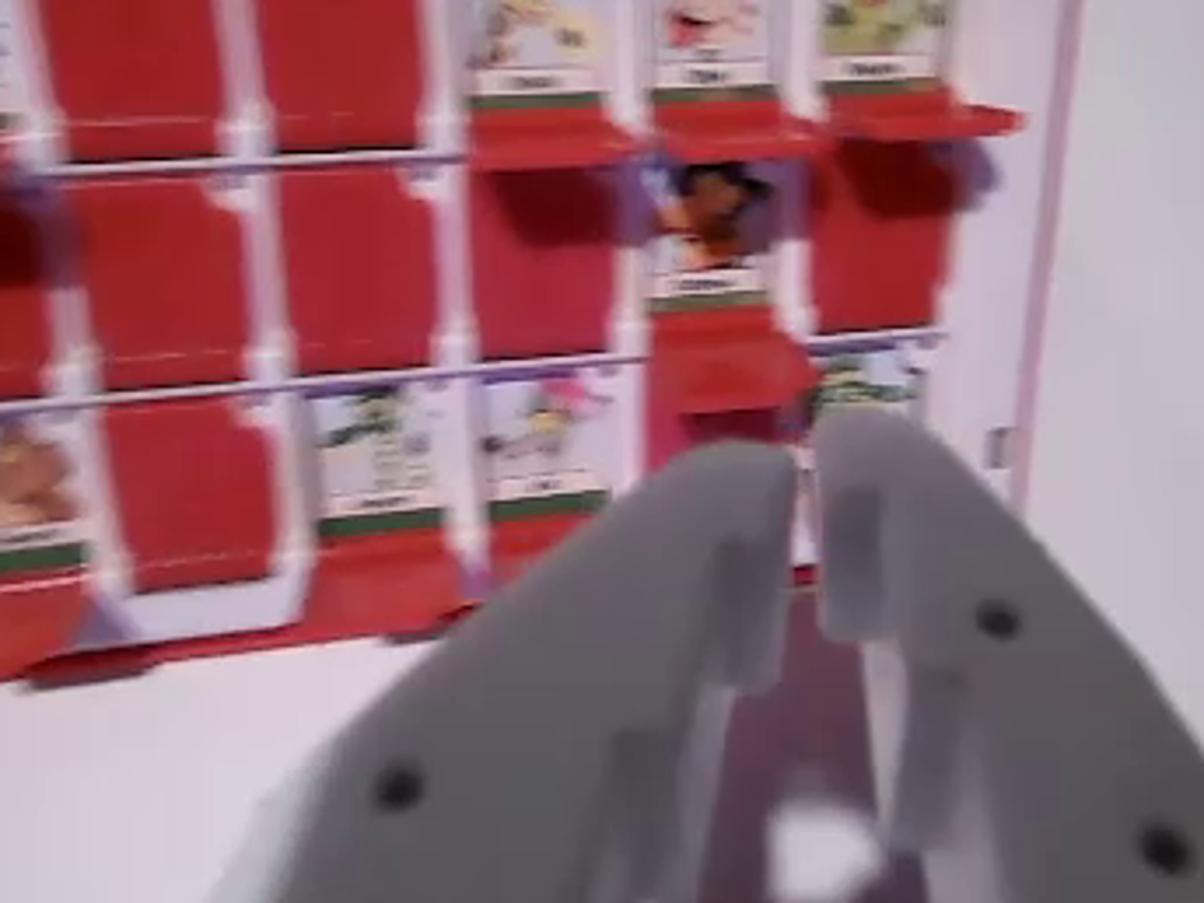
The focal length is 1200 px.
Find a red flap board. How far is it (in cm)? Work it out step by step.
Location: (127, 8)
Edge pixels: (46, 49), (216, 27)
Size in pixels = sqrt((216 - 46)**2 + (49 - 27)**2) = 171 px
True size ~ 2.6 cm
Depth = focal length * true size / size in pixels = 1200 * 2.6 / 171 = 18.2 cm
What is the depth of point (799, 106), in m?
0.215
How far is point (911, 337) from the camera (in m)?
0.234
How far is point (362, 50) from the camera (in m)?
0.198
